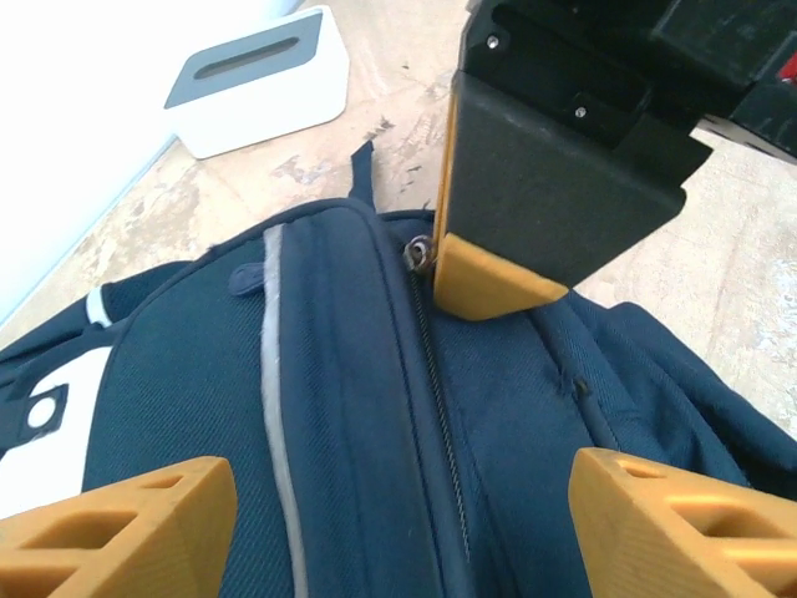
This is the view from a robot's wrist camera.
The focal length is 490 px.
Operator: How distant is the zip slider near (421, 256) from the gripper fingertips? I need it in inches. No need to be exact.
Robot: 3
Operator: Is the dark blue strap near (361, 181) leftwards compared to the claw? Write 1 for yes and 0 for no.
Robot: 1
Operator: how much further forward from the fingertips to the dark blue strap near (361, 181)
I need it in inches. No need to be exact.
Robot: 13
